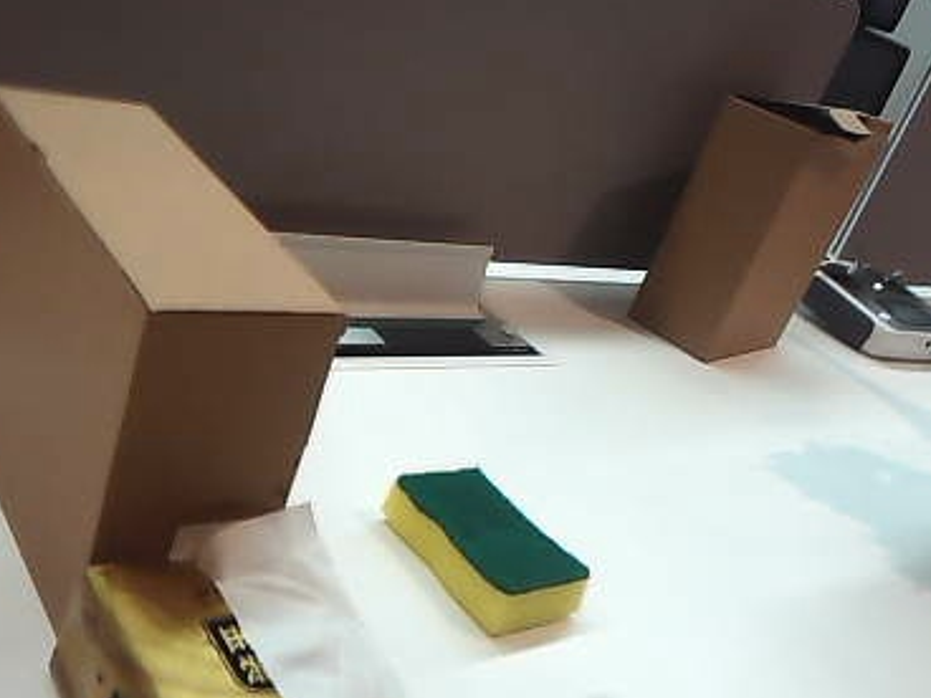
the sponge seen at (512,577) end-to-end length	11.1 cm
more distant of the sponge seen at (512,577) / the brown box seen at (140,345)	the sponge
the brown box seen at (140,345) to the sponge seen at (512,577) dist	27.3 cm
